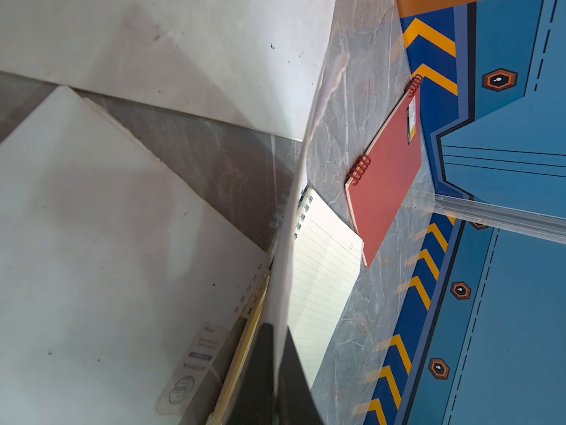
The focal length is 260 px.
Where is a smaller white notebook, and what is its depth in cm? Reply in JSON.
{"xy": [327, 247], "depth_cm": 31.9}
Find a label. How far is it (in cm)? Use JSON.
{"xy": [175, 398], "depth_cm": 19.4}
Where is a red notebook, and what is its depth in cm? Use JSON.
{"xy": [381, 175], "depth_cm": 40.2}
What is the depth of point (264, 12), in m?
0.178
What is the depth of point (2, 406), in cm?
12.2
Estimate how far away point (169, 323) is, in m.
0.180
